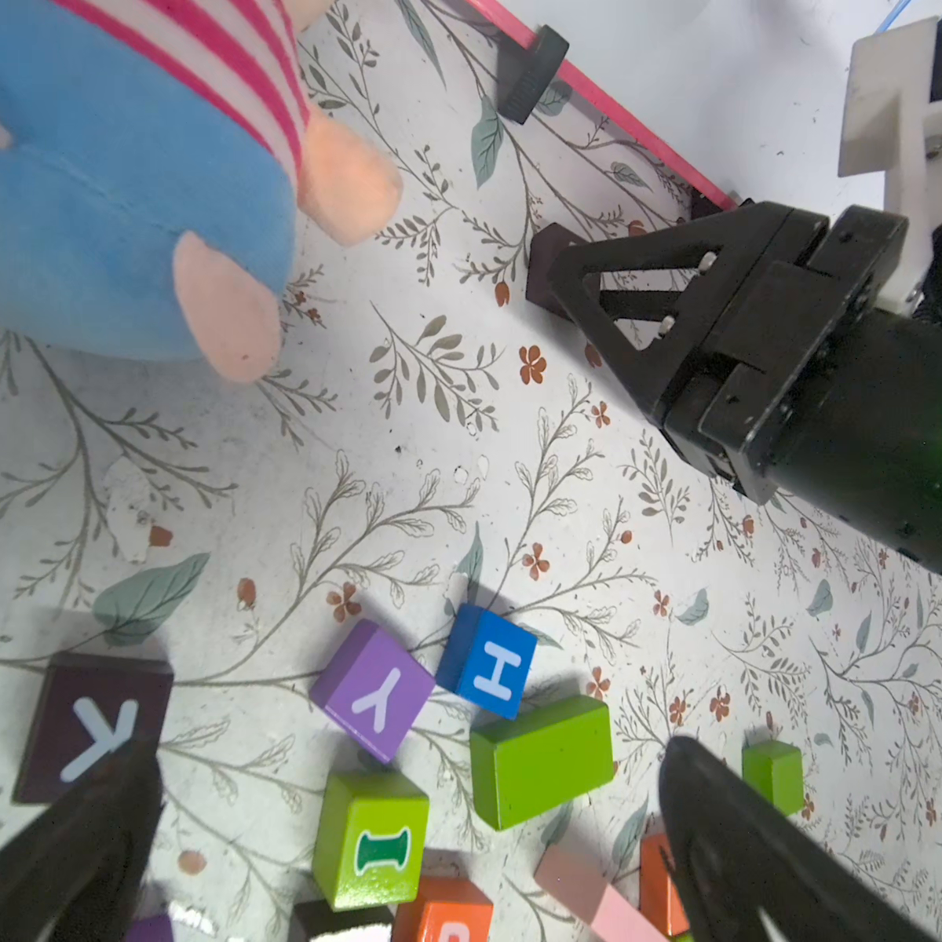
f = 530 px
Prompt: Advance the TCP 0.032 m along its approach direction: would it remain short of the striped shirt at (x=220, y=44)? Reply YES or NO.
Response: YES

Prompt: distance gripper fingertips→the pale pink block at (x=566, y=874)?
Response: 14.9 cm

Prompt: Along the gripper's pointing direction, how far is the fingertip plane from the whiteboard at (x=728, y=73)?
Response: 22.1 cm

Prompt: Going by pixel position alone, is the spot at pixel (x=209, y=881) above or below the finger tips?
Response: Below

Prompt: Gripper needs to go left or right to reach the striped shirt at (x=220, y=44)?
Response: Left

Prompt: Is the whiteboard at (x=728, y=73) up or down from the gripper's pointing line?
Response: Up

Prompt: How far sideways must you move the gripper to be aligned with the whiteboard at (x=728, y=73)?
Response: Right by 13.6 cm

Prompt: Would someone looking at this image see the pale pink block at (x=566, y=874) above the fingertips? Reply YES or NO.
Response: NO

